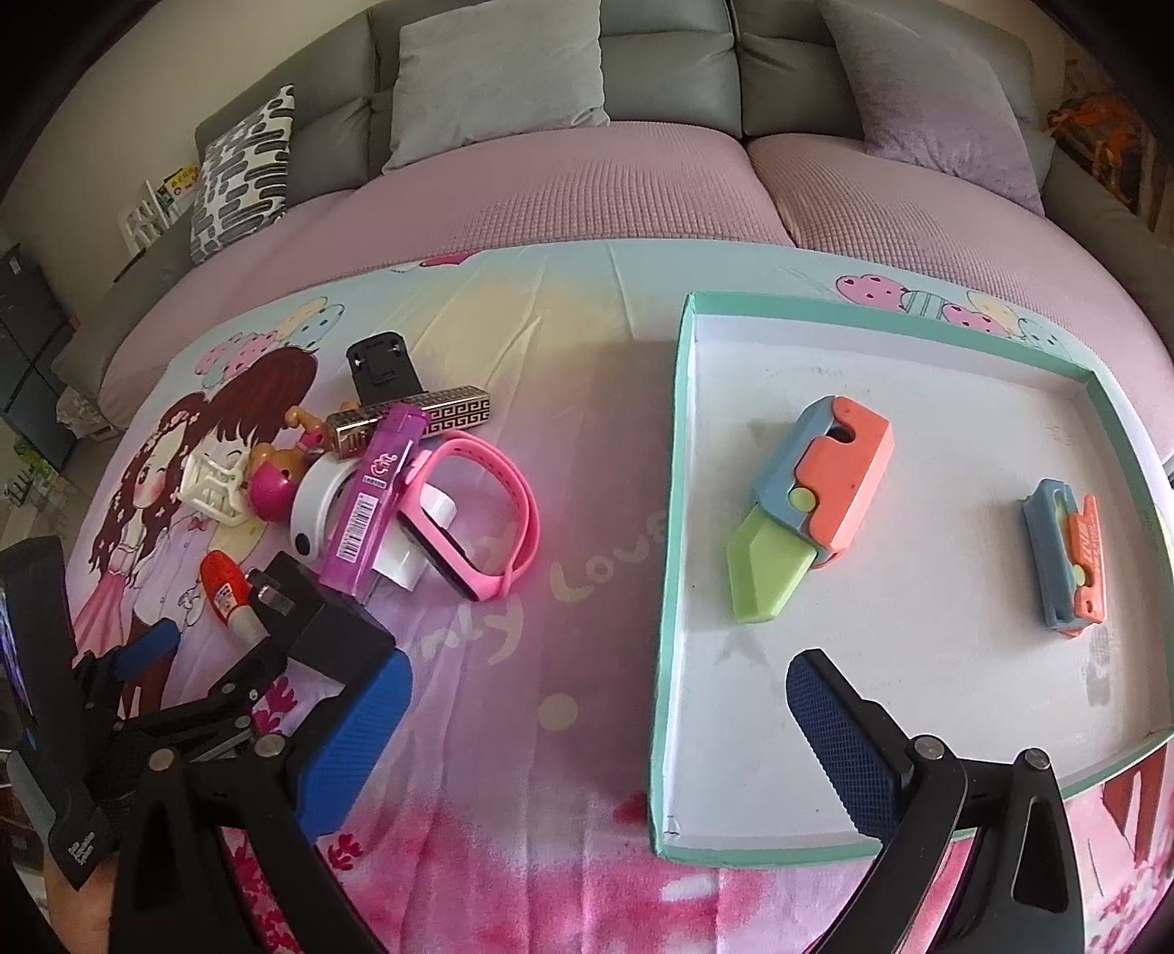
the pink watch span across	0.061 metres
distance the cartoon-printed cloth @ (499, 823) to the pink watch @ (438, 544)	0.103 metres
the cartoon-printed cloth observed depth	0.131 metres
